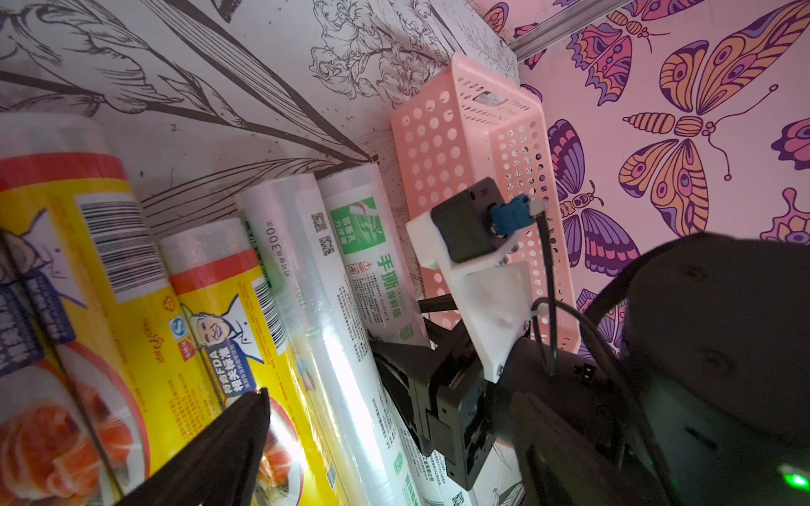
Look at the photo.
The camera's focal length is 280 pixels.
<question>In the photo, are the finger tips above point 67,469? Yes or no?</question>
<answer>yes</answer>
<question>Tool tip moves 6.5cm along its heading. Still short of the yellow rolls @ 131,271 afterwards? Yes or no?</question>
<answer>no</answer>
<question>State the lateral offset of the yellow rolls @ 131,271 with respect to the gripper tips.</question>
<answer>0.103m left</answer>
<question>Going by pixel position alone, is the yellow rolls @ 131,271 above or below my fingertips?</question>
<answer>above</answer>
